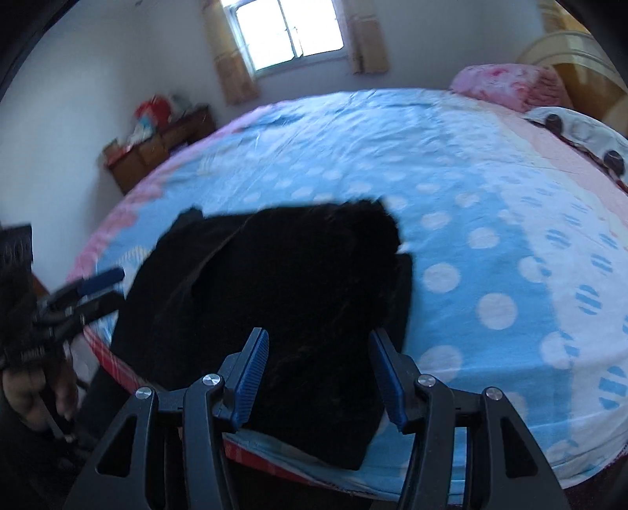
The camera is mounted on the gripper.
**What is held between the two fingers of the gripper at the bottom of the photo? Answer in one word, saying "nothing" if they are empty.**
Nothing

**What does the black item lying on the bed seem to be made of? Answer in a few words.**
Soft fabric

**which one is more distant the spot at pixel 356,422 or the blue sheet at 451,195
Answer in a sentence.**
In terms of distance to the camera, between the spot at pixel 356,422 and the blue sheet at 451,195 the larger belongs to the blue sheet at 451,195.

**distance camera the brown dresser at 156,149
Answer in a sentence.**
The brown dresser at 156,149 has a depth from the camera of 155.0 centimeters.

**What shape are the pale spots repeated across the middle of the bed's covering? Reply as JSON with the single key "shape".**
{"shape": "round"}

